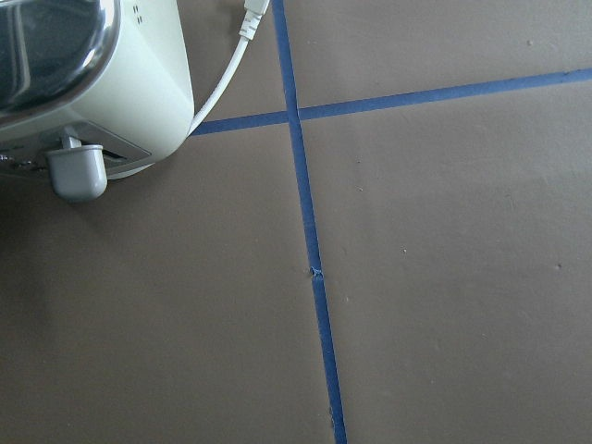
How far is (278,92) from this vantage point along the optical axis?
0.361m

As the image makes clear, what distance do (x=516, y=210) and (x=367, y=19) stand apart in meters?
0.205

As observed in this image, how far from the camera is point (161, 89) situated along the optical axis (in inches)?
9.96

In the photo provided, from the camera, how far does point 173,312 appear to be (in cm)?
36.5

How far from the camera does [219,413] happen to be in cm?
36.8

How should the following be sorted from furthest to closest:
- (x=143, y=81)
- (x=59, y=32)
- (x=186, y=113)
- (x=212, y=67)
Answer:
(x=212, y=67)
(x=186, y=113)
(x=143, y=81)
(x=59, y=32)

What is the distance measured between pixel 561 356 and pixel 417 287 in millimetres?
141

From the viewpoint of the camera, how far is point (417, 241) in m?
0.367

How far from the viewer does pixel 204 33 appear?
1.173 feet

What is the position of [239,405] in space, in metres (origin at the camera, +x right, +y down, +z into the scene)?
(-0.049, 0.155, 0.368)

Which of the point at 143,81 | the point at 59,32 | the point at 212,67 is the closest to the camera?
the point at 59,32

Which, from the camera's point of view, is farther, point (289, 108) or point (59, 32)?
point (289, 108)

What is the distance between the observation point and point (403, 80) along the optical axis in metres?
0.363

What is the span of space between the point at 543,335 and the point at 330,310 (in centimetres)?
18.6

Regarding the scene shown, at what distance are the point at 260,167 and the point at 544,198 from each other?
0.800 feet

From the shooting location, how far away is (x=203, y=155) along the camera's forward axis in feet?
1.188

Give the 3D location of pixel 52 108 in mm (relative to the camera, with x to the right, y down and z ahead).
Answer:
(-103, -49, 182)

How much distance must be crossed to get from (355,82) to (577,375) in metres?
0.317

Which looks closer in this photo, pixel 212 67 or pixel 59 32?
pixel 59 32

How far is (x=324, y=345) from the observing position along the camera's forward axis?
0.368 metres

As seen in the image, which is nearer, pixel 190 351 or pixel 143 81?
pixel 143 81

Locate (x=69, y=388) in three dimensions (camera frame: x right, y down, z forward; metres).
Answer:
(-0.193, 0.139, 0.365)

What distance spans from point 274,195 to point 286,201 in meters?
0.011
